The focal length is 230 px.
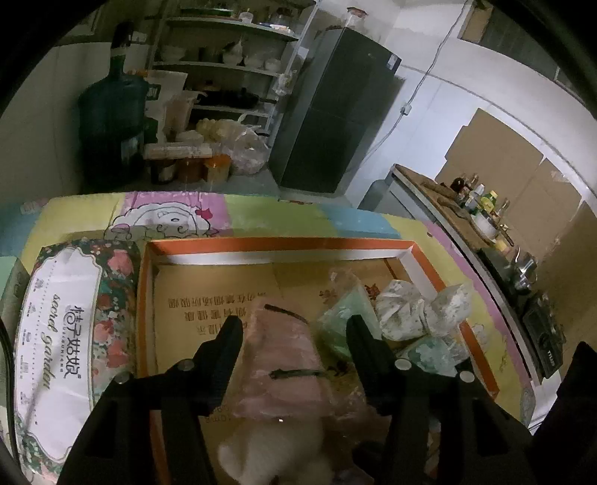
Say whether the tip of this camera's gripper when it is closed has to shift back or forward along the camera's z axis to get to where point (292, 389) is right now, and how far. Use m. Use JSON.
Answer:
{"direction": "back", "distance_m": 0.040}

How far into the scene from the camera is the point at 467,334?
0.196m

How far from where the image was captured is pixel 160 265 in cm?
15.5

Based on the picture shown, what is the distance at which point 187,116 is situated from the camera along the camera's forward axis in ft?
3.019

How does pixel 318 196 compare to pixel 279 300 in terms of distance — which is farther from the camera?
pixel 318 196

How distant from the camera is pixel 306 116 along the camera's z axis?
1417 mm

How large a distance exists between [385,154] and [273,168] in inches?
39.13

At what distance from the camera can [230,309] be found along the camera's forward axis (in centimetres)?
16.1

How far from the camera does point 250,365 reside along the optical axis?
98mm

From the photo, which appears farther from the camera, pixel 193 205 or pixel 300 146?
pixel 300 146

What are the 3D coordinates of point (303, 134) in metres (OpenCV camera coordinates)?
(0.053, -0.940, 1.532)

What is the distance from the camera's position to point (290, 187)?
1.909 meters

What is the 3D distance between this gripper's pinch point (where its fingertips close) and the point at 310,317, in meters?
0.052

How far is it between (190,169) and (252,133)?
0.258 metres

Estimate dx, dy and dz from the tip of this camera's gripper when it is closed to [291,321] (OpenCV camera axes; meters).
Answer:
(-0.003, 0.003, 0.008)

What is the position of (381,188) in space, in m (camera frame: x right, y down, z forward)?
(0.519, -0.438, 1.290)

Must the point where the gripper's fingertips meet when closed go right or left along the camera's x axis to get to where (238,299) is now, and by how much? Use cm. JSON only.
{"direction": "left", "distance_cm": 4.3}

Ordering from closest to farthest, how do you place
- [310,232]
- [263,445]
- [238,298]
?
[263,445], [238,298], [310,232]

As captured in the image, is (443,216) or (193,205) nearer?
(193,205)

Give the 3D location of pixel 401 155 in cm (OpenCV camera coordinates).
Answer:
(82.8, -83.3, 153.7)

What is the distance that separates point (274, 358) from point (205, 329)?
6.5 cm

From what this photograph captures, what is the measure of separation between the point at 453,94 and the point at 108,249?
6.192 feet

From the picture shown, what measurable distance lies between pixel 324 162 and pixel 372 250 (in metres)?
1.780

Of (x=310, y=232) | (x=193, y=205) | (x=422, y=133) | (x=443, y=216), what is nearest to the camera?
(x=193, y=205)

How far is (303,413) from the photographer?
88mm

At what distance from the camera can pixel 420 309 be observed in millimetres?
165

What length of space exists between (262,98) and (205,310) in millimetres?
1839
